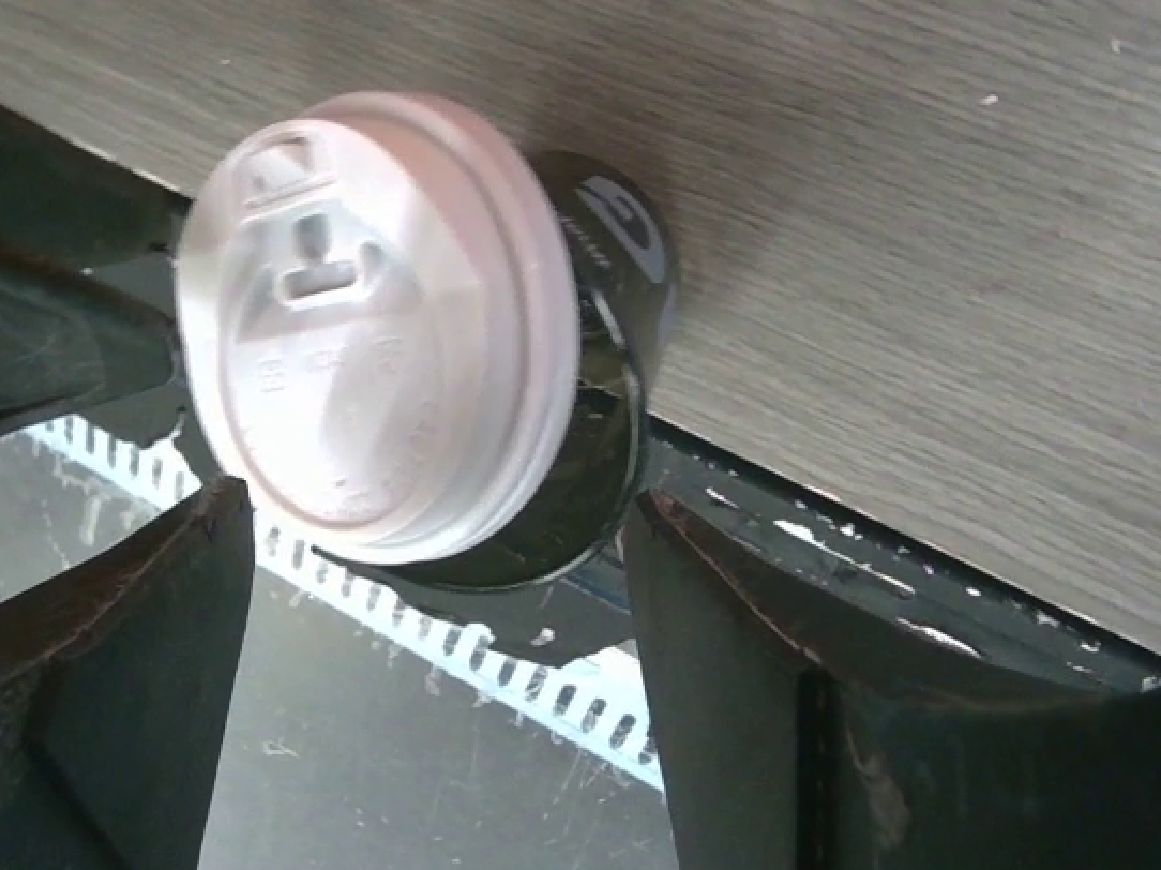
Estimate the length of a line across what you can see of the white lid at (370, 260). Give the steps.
Physical size: about 8.3 cm
Endpoints: (347, 95), (413, 560)
Size in the image = sqrt((413 - 347)^2 + (560 - 95)^2) = 470 px
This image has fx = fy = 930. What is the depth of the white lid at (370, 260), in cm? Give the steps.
Depth = focal length * physical size / size in the image = 930 * 8.3 / 470 = 16.4 cm
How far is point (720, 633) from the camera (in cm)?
9.9
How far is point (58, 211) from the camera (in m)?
0.188
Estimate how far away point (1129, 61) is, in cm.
18.8
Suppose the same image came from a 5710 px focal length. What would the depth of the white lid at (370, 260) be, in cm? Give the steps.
Depth = focal length * physical size / size in the image = 5710 * 8.3 / 470 = 100.8 cm
